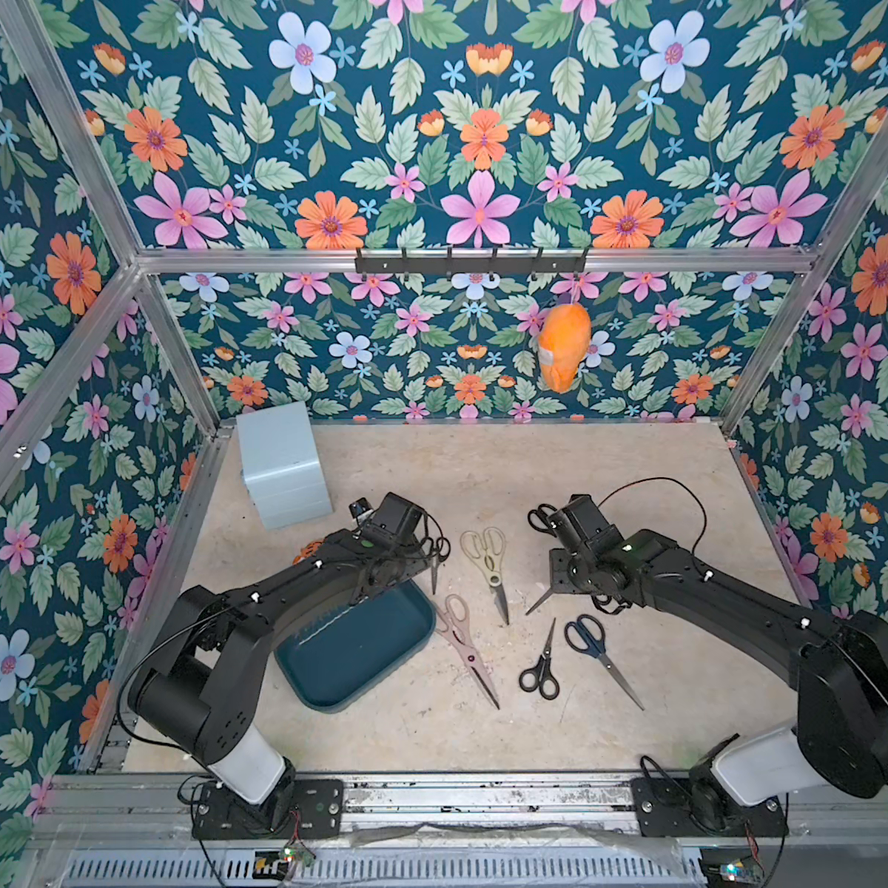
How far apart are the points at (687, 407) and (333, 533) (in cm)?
92.1
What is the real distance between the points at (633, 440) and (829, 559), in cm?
42.4
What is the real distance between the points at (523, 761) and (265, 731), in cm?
39.1
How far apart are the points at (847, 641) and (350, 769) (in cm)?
65.3
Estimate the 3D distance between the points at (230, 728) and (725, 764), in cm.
55.0
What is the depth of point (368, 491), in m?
1.114
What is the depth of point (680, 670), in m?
0.885
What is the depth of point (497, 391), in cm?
120.1
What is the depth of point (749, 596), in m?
0.523
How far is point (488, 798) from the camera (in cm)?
76.4
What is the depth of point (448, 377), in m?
1.179
